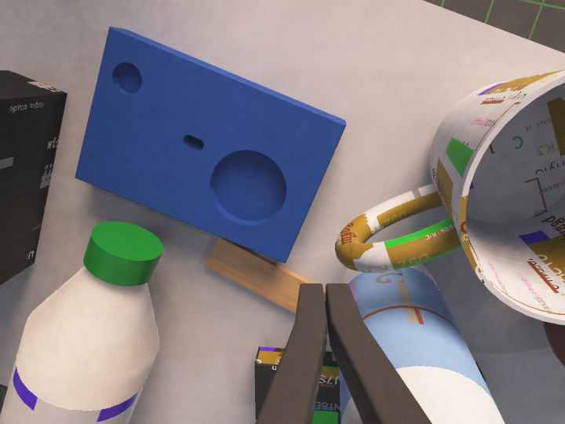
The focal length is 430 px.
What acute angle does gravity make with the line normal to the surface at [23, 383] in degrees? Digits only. 30
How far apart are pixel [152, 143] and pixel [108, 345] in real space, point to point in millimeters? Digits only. 86
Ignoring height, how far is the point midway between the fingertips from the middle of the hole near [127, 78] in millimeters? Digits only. 106
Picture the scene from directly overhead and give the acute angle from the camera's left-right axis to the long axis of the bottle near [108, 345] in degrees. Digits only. 66
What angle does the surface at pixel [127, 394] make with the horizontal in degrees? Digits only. 63
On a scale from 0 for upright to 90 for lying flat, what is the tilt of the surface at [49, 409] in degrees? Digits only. 87
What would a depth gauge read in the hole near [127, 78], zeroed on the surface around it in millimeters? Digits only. 4
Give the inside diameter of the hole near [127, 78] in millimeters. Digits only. 13
